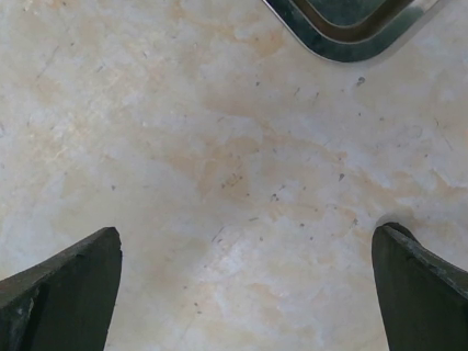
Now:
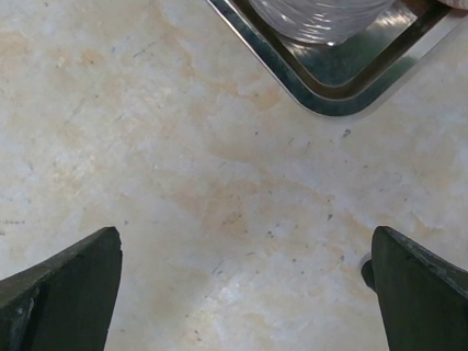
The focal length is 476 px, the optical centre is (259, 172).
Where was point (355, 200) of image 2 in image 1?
[370, 157]
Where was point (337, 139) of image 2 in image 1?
[349, 89]
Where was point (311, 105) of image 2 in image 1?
[320, 50]
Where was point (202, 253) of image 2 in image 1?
[199, 220]
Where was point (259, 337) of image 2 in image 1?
[264, 308]
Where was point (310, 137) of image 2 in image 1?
[319, 87]
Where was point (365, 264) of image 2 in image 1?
[380, 228]
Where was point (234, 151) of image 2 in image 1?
[232, 105]
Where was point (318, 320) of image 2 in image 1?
[329, 289]
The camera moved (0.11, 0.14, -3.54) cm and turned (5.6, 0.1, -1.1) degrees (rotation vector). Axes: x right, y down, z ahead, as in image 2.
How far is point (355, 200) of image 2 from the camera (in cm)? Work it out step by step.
Same point in image 1: (370, 157)
Lens distortion: small
Without the rotation = (370, 157) rotated by (-5.6, -0.1, 1.1) degrees = (369, 206)
Parallax in x = 369 - 355 = 14 px
Pixels from centre = 369 - 259 = 110 px
Depth = (focal length × move right - pixels from centre × move ahead) / parallax = (476 × 0.11 - 110 × (-3.54)) / 14 = (52.36 - (-389.4)) / 14 = 441.76 / 14 = 31.6 cm
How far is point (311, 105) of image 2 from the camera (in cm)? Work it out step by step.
Same point in image 1: (320, 50)
Lens distortion: small
Without the rotation = (320, 50) rotated by (-5.6, -0.1, 1.1) degrees = (320, 100)
Parallax in x = 320 - 311 = 9 px, too small to triangulate
Depth by eye ≈ 30.2 cm
